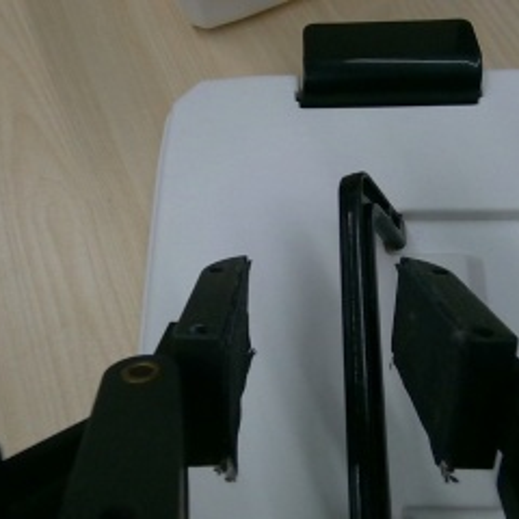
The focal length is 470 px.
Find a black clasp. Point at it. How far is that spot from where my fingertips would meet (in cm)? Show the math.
Where the fingertips would meet: at (313, 295), depth ≈ 11.2 cm
Black clasp: at (388, 61), depth ≈ 17.7 cm
Forward = object depth - fingertip depth = 17.7 - 11.2 = 6.5 cm
Right of the fingertips ≈ 3.4 cm
Down from the fingertips ≈ -8.4 cm
Distance = √(forward² + right² + down²) = √(6.5² + 3.4² + (-8.4)²) = 11.2 cm
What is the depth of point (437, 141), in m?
0.18
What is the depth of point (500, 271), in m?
0.16
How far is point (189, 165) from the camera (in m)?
0.18
